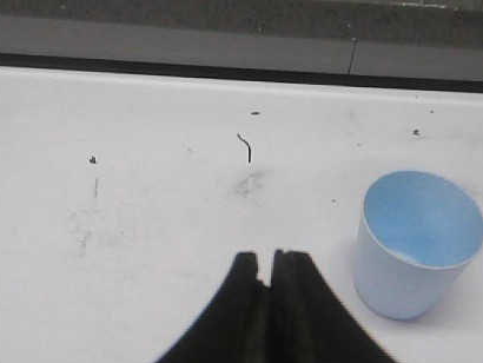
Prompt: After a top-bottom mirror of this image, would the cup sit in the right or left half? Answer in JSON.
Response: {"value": "right"}

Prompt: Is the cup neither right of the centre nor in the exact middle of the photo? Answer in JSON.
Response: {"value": "no"}

